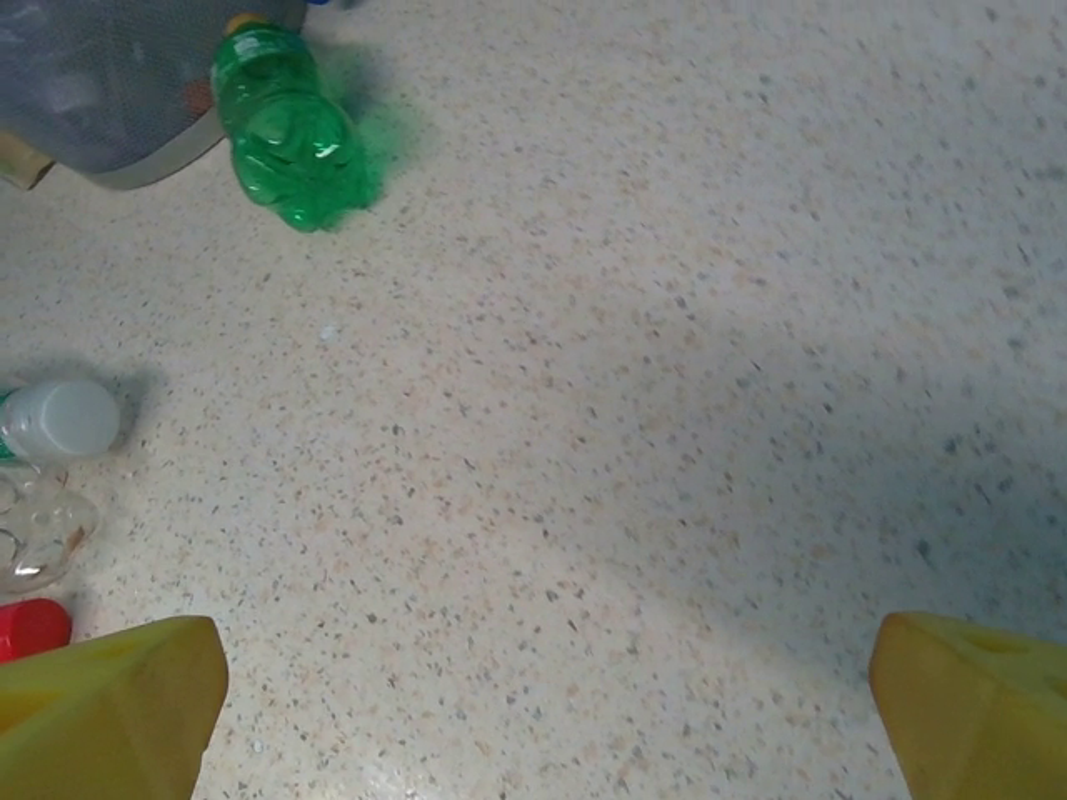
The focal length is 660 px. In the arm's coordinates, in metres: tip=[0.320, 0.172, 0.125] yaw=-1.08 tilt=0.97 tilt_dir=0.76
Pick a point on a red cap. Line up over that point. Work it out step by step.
Red cap: pixel (35, 625)
Spot straight below the gripper: (691, 689)
Error right in the picture ≈ -0.278 m
Error up in the picture ≈ 0.031 m
Picture right, in the arm's axes = (cos(yaw), sin(yaw)) = (cos(-1.08), sin(-1.08)) = (0.471, -0.882)
Picture up, in the arm's axes = (-sin(yaw), cos(yaw)) = (0.882, 0.471)
Move = error right × picture right + error up × picture up = -0.278 × (0.471, -0.882) + 0.031 × (0.882, 0.471) = (-0.104, 0.260) m
Goal = tip + move = (0.320, 0.172) + (-0.104, 0.260) = (0.216, 0.432) m
Length of the move = √((-0.104)² + 0.260²) = 0.280 m
Lined up to begin with (within 0.02 m)? 0.280 ≥ 0.02, so no
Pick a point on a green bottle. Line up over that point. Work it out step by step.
Green bottle: pixel (302, 165)
Spot straight below the gripper: (691, 689)
Error right in the picture ≈ -0.148 m
Error up in the picture ≈ 0.226 m
Picture right, in the arm's axes = (cos(yaw), sin(yaw)) = (cos(-1.08), sin(-1.08)) = (0.471, -0.882)
Picture up, in the arm's axes = (-sin(yaw), cos(yaw)) = (0.882, 0.471)
Move = error right × picture right + error up × picture up = -0.148 × (0.471, -0.882) + 0.226 × (0.882, 0.471) = (0.130, 0.237) m
Goal = tip + move = (0.320, 0.172) + (0.130, 0.237) = (0.450, 0.409) m
Length of the move = √(0.130² + 0.237²) = 0.270 m
Lined up to begin with (within 0.02 m)? 0.270 ≥ 0.02, so no
